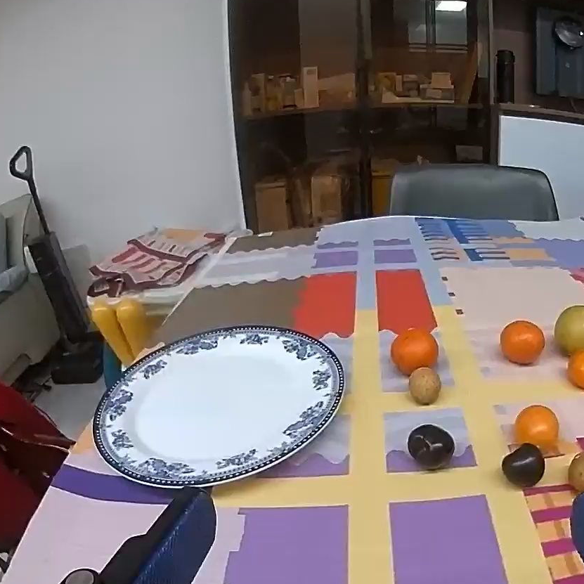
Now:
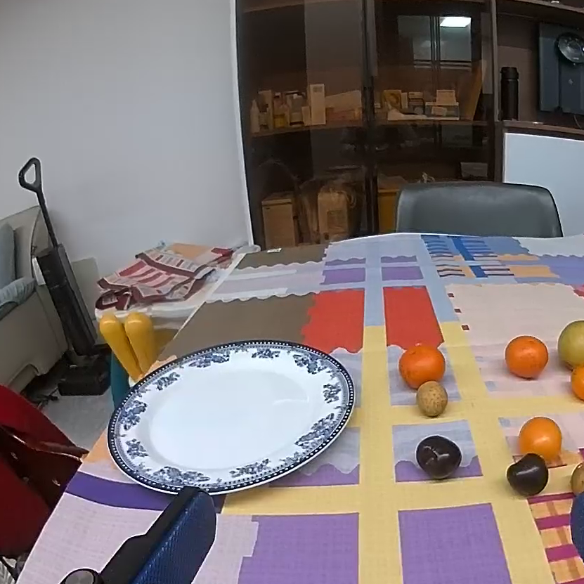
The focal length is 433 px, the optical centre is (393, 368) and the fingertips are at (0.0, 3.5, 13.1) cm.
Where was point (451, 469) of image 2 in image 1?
[444, 459]
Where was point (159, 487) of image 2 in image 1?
[143, 479]
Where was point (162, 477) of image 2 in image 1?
[147, 469]
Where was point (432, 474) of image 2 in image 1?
[424, 464]
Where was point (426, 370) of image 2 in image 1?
[419, 355]
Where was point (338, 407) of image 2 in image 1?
[327, 394]
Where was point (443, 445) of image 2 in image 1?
[436, 434]
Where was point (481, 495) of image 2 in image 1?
[475, 487]
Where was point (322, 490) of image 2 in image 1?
[311, 481]
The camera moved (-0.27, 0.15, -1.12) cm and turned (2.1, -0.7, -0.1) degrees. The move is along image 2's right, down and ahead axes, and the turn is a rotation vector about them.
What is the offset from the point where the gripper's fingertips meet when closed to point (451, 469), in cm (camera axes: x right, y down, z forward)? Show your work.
Match in image 1: (444, 459)
Lens distortion: small
Without the rotation = (444, 459) rotated by (-2.1, 0.7, 0.1) degrees = (450, 476)
Disparity in y = 476 − 469 = 7 px, too small to triangulate
Depth ≈ 28.5 cm
Right of the camera ≈ 4.0 cm
Down from the camera ≈ 6.8 cm
From the fingertips = (right, down, depth) − fingertips = (4.0, 6.8, 28.5) − (0.0, 3.5, 13.1) = (4.0, 3.3, 15.4) cm
Between the fingers? no
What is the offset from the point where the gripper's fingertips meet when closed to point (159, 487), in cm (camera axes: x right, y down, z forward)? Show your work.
Match in image 1: (143, 479)
Lens distortion: too large to triangulate
Depth ≈ 25.7 cm
Right of the camera ≈ -16.0 cm
Down from the camera ≈ 8.1 cm
From the fingertips = (right, down, depth) − fingertips = (-16.0, 8.1, 25.7) − (0.0, 3.5, 13.1) = (-16.0, 4.6, 12.6) cm
Between the fingers? no
